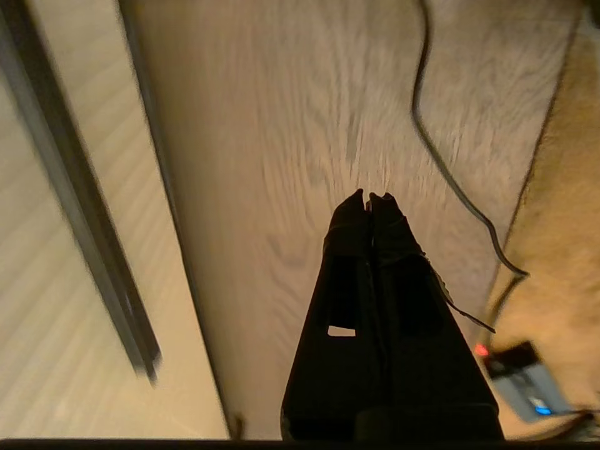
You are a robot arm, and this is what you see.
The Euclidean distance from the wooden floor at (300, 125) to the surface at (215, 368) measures 0.531 m.
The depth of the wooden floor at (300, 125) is 0.504 m.
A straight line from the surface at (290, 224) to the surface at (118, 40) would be 0.328 m long.
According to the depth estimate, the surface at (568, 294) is 0.666 m from the camera.
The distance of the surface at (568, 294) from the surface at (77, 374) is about 0.723 m.
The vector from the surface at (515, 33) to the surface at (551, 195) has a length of 0.238 m.
